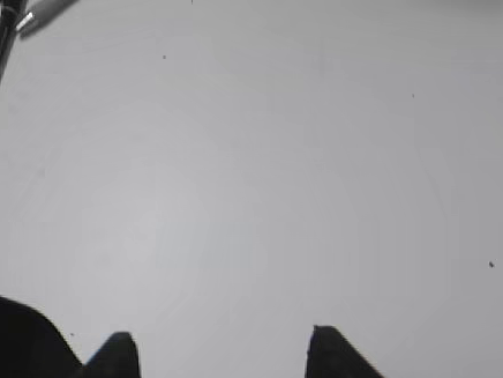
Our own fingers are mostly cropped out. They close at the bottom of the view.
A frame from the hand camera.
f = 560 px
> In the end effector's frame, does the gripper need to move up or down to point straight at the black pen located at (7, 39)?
Move up.
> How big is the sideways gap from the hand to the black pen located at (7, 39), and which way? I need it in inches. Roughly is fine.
Something like 5 in left.
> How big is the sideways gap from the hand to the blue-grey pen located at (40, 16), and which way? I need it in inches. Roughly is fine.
Something like 5 in left.
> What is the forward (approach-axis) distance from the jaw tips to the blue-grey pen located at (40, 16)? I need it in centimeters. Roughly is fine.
Roughly 31 cm ahead of the tips.
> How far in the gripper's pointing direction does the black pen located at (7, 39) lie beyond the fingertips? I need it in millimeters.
That'd be 298 mm.
